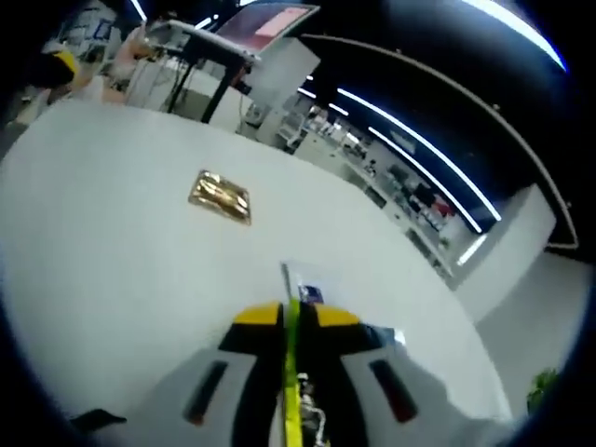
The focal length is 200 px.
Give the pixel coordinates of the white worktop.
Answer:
(112, 262)

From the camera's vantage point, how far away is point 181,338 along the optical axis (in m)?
0.08

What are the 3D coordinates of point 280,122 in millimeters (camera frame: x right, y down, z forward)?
(-286, -1723, 3120)

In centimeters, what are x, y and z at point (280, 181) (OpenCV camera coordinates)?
(-2.9, -7.0, 34.2)

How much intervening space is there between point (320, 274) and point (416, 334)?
0.637 ft

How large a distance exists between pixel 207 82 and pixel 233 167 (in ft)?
5.70

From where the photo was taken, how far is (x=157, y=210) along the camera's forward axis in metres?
0.13

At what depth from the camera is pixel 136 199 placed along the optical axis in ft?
0.39

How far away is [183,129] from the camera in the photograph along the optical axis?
26.3 centimetres

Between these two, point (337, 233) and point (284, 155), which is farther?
point (284, 155)

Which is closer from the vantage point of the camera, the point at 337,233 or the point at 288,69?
the point at 337,233

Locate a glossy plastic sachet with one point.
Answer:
(296, 372)

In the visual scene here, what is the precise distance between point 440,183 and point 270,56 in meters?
5.03

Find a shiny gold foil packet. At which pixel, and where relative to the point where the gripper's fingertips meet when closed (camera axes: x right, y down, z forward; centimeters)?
(219, 196), offset (-9.2, -8.0, 6.4)

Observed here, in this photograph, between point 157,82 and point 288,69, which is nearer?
point 157,82

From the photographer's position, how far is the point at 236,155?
1.010 ft

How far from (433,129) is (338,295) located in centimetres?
448.6

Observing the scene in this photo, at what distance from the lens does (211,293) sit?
11.1 centimetres

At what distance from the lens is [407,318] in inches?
9.36

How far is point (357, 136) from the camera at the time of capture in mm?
4697
